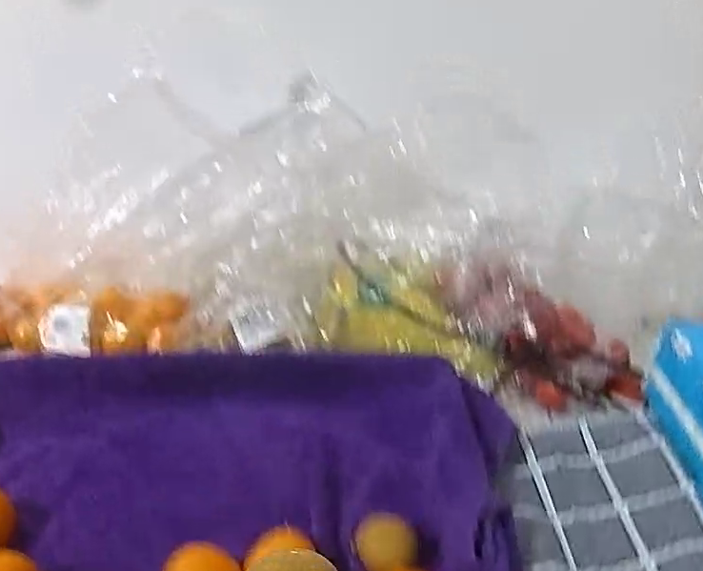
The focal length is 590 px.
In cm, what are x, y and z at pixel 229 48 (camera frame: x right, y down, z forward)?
(-9.3, -20.1, 45.3)

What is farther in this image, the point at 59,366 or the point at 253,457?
the point at 59,366

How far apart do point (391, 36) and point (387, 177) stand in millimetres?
153

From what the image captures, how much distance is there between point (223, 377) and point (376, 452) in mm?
110

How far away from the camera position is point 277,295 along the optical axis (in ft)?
1.353

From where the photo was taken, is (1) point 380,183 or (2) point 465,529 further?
(1) point 380,183

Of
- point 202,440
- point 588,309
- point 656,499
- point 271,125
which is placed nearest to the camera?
point 656,499

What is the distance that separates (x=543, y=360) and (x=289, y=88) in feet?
0.949

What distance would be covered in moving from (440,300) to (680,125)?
314 millimetres

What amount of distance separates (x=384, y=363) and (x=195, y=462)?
0.126 m

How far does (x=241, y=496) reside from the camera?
28.6 cm

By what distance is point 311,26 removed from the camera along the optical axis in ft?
1.477

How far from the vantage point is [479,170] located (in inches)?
15.25

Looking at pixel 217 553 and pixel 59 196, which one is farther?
pixel 59 196

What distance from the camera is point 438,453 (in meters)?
0.277

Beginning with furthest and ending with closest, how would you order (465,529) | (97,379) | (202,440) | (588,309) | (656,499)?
(588,309) → (97,379) → (202,440) → (656,499) → (465,529)

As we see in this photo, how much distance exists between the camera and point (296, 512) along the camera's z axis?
273 millimetres

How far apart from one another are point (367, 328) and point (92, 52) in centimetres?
33.0

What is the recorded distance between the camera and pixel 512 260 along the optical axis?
37.7 centimetres

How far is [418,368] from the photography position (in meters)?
0.348

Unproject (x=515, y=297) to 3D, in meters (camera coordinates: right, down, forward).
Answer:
(0.110, 0.005, 0.385)

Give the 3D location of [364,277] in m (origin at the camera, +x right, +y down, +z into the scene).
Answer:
(0.009, -0.005, 0.411)

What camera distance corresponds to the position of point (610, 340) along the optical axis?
1.314 ft
